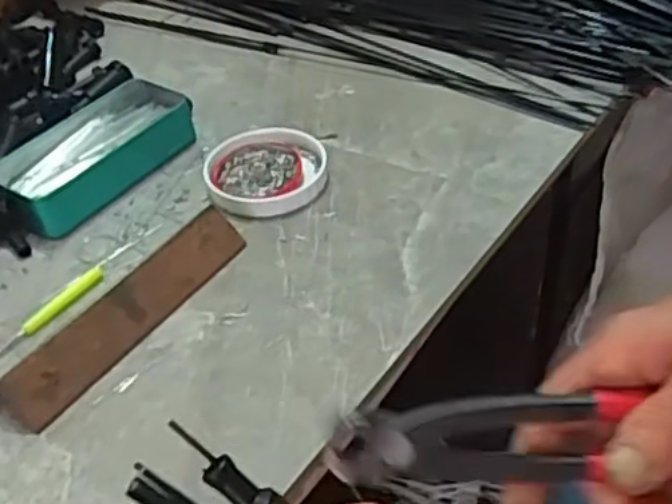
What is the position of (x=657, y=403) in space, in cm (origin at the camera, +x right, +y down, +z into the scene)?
(11.8, 5.5, 29.4)

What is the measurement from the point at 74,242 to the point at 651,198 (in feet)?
2.329

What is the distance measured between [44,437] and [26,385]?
0.033m

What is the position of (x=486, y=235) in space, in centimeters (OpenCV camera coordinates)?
(10.2, -1.1, 55.3)

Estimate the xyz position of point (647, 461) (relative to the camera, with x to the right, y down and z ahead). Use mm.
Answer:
(112, 76, 289)

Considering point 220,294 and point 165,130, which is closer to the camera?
point 220,294

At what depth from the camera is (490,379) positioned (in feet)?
3.232

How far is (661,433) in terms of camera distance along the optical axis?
0.946 feet

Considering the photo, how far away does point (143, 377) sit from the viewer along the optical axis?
19.10 inches

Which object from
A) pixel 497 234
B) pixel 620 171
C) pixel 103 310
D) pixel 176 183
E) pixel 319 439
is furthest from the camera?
pixel 620 171

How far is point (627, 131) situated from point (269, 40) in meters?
0.405

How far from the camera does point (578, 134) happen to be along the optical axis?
2.081 ft

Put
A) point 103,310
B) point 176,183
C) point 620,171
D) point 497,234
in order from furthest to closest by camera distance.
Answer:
point 620,171 → point 176,183 → point 497,234 → point 103,310

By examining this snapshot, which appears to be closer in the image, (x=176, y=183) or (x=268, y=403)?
(x=268, y=403)

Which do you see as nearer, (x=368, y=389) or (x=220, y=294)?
(x=368, y=389)

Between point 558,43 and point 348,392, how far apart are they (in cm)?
41.2

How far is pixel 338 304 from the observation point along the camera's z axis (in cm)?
51.5

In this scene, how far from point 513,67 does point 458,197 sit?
0.611ft

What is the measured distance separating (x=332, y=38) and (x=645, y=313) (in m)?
0.540

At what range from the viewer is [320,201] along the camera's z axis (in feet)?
1.943

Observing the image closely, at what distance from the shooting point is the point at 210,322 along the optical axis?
51.7 centimetres

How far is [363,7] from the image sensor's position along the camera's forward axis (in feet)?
2.596

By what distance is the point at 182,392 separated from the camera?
477 mm
